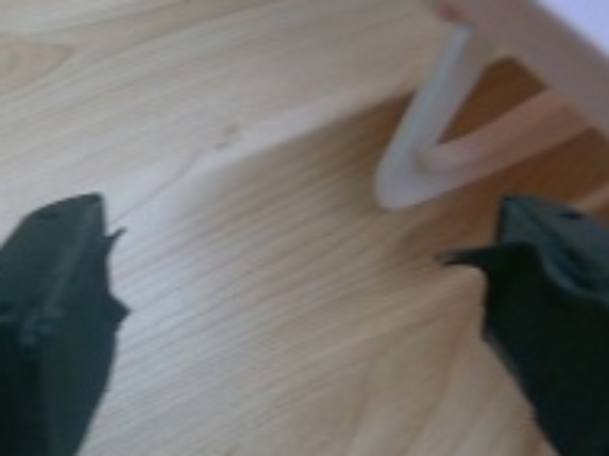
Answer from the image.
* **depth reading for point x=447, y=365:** 23.0 centimetres.
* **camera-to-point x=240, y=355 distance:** 21.1 centimetres.
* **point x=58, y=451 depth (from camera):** 7.7 centimetres.
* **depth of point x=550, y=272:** 8.9 centimetres.
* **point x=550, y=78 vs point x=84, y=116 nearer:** Point x=550, y=78.
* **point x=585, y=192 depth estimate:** 29.3 centimetres.
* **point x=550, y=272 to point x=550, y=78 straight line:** 8.1 centimetres.
